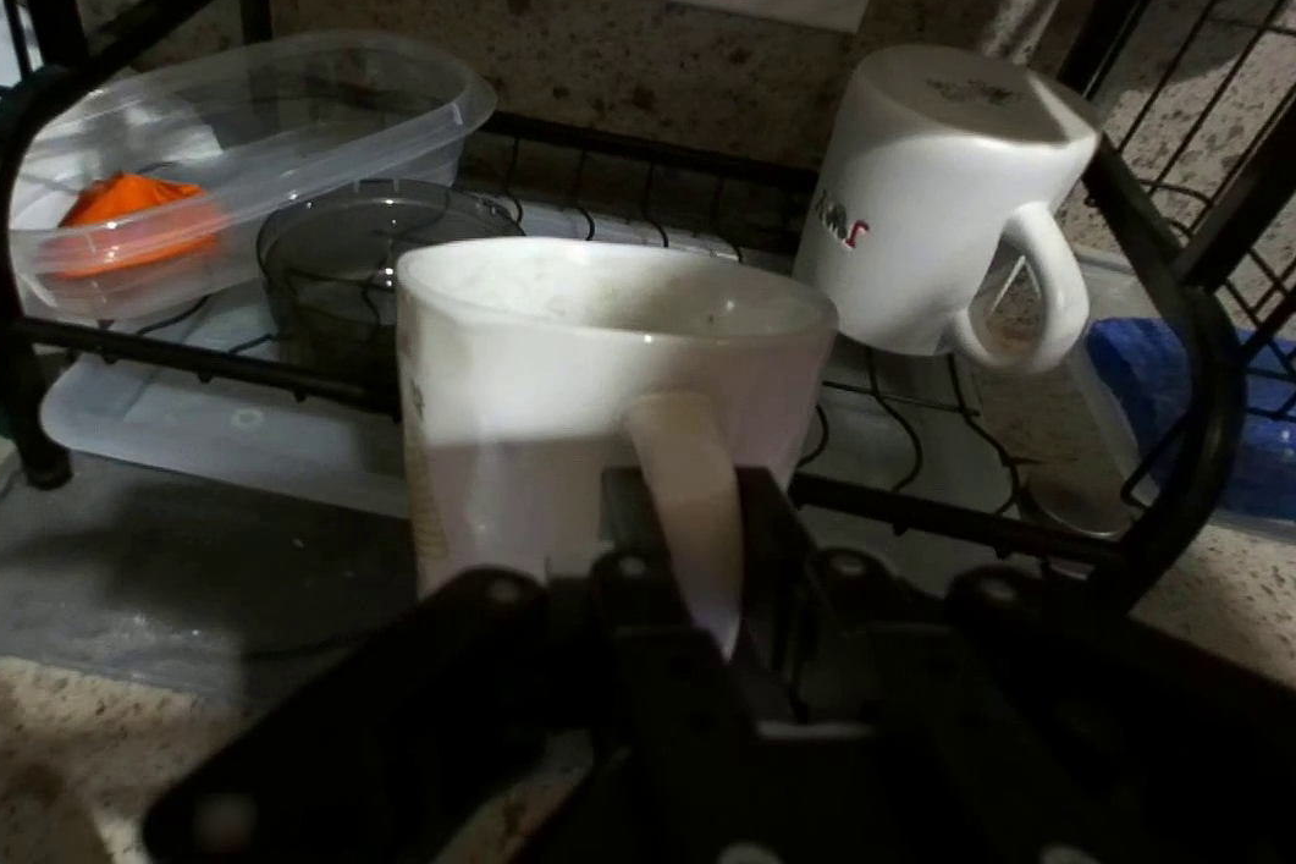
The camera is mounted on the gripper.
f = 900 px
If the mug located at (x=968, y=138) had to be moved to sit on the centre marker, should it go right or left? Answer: left
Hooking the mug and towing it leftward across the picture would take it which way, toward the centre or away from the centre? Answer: toward the centre
